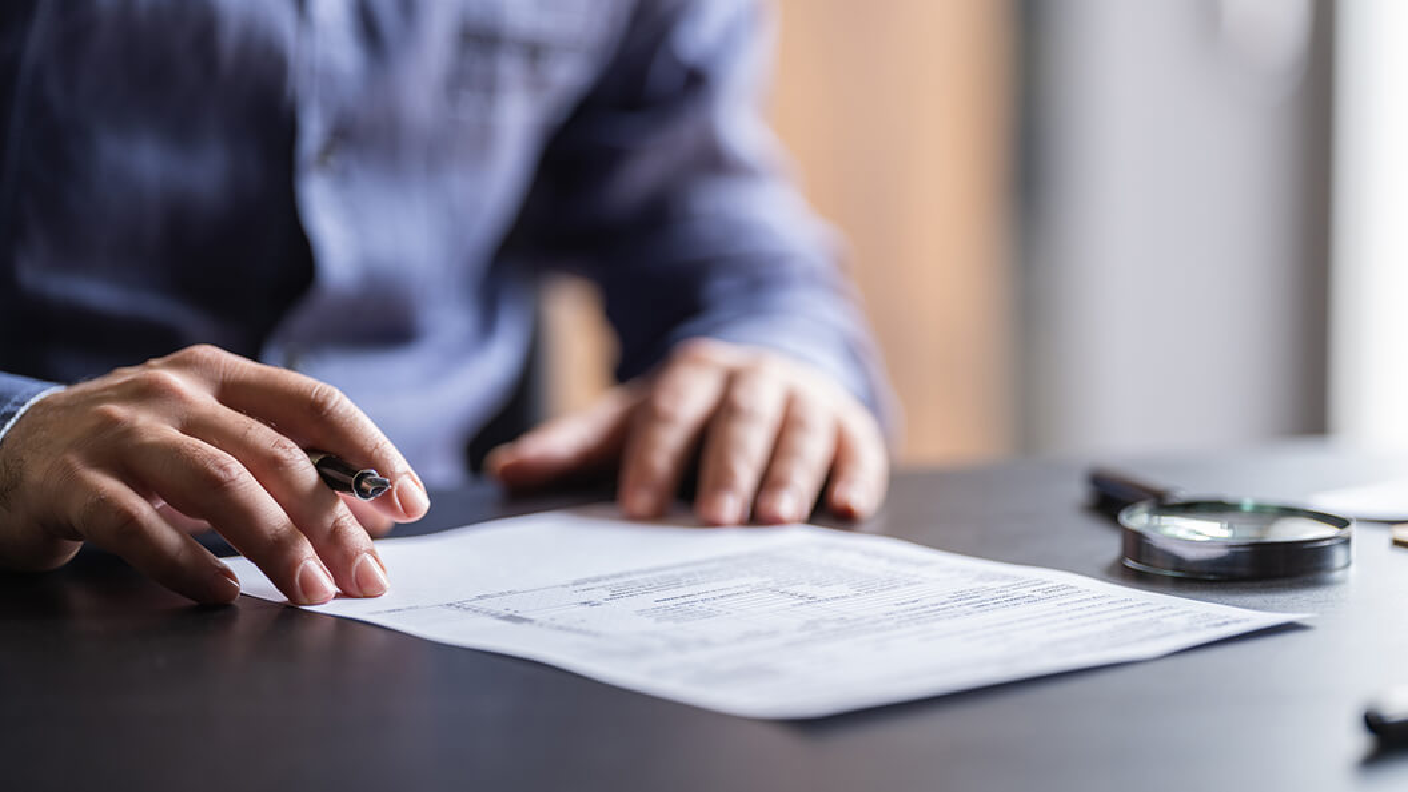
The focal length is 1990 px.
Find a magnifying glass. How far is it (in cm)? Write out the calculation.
Pixel: (1219, 533)
Edges: (1095, 505), (1348, 553)
Span in pixels = sqrt((1348 - 1095)**2 + (553 - 505)**2) = 258 px
Actual span ~ 8.9 cm
Distance = focal length * actual span / span in pixels = 1990 * 8.9 / 258 = 68.6 cm
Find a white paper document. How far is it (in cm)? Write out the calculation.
Pixel: (768, 612)
Edges: (235, 569), (1291, 620)
Span in pixels = sqrt((1291 - 235)**2 + (620 - 569)**2) = 1057 px
Actual span ~ 33.1 cm
Distance = focal length * actual span / span in pixels = 1990 * 33.1 / 1057 = 62.3 cm
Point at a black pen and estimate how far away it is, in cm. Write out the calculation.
Pixel: (350, 477)
Edges: (308, 460), (386, 492)
Span in pixels = sqrt((386 - 308)**2 + (492 - 460)**2) = 84 px
Actual span ~ 2.8 cm
Distance = focal length * actual span / span in pixels = 1990 * 2.8 / 84 = 66.3 cm
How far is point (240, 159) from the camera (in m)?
0.99
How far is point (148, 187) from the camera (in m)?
0.97
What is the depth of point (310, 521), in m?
0.66
